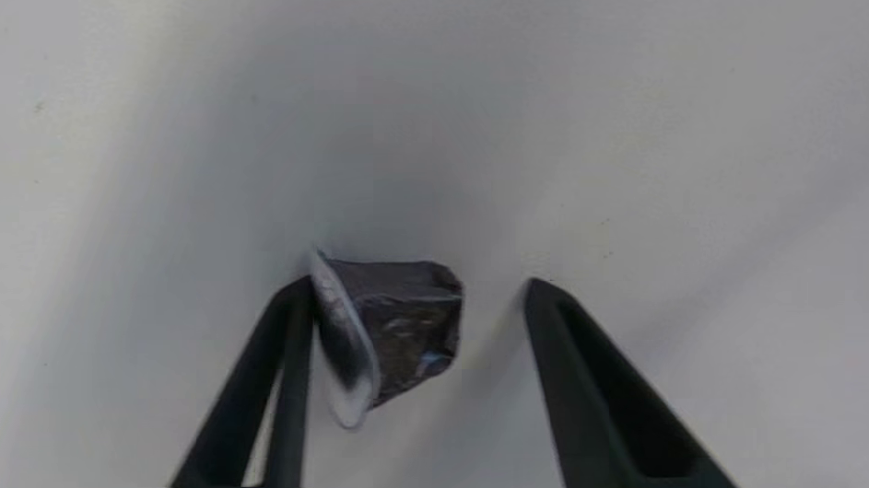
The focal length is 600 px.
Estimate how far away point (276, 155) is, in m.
0.108
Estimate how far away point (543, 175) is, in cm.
11.0
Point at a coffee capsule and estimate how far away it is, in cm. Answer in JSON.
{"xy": [386, 333], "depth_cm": 10.8}
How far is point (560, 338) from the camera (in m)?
0.109
